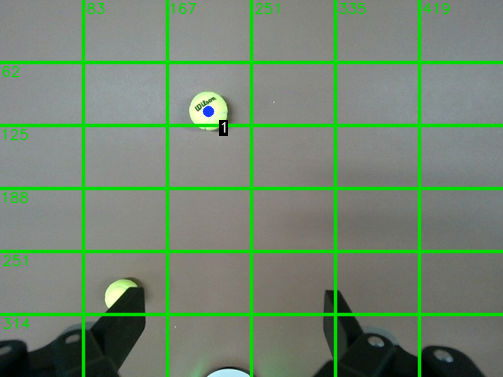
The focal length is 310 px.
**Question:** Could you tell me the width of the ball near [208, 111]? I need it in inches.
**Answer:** 2.7

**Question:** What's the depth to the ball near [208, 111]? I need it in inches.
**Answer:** 20.9

